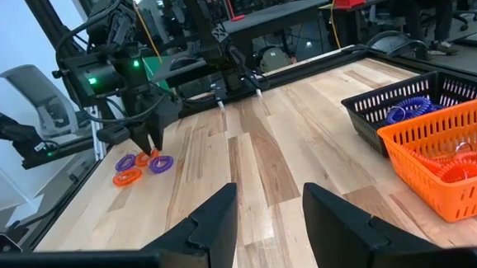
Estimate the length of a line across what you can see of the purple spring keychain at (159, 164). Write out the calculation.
Actual span ≈ 4.8 cm
Edges: (149, 167), (172, 161)
Apparent span = √((172 − 149)² + (167 − 161)²) = 24 px
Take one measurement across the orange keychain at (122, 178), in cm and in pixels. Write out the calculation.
Actual span ≈ 5.8 cm
Edges: (113, 182), (141, 172)
Apparent span = √((141 − 113)² + (182 − 172)²) = 30 px
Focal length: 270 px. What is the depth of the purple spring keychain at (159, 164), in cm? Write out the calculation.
Distance = focal length × actual span / apparent span = 270 × 4.8 / 24 = 54.0 cm
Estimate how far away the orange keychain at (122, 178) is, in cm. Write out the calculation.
Distance = focal length × actual span / apparent span = 270 × 5.8 / 30 = 52.2 cm
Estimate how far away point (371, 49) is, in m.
0.719
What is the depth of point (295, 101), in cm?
59.6
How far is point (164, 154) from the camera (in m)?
0.564
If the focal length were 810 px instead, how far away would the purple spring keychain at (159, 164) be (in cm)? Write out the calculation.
Distance = focal length × actual span / apparent span = 810 × 4.8 / 24 = 162.0 cm
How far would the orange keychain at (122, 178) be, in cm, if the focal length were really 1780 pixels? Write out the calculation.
Distance = focal length × actual span / apparent span = 1780 × 5.8 / 30 = 344.1 cm
